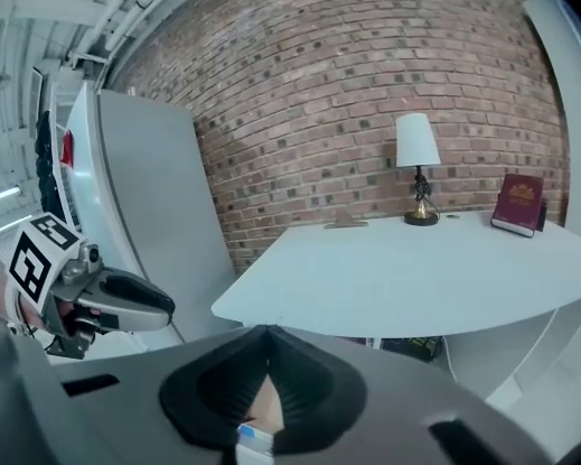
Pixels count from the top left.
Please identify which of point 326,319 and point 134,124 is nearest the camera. Point 326,319
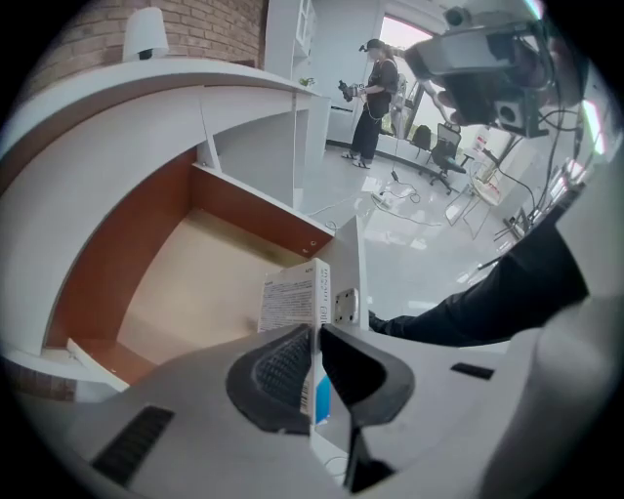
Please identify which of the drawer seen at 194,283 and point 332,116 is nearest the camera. The drawer seen at 194,283
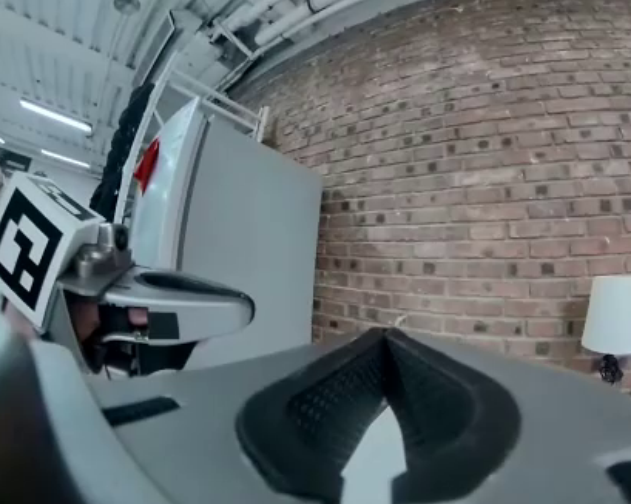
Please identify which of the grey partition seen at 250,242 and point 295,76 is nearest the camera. The grey partition seen at 250,242
